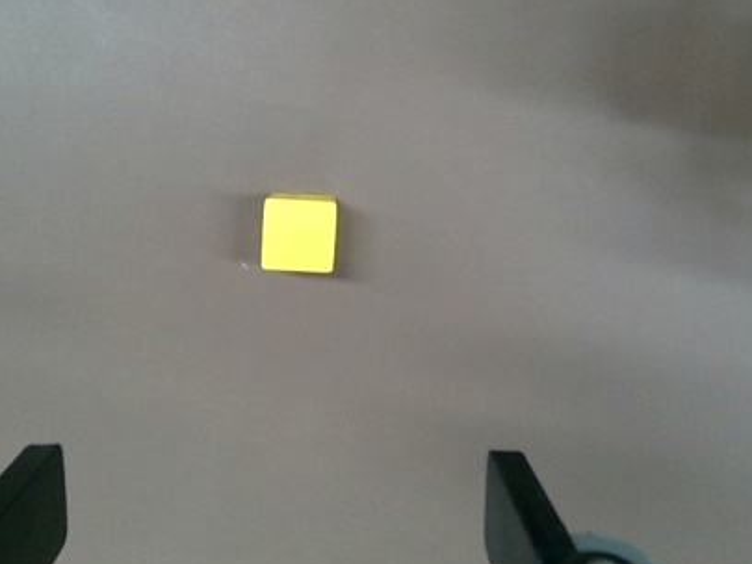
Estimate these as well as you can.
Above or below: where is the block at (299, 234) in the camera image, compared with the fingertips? above
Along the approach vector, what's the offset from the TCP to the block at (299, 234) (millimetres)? 311 millimetres
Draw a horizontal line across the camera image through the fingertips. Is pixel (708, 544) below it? yes
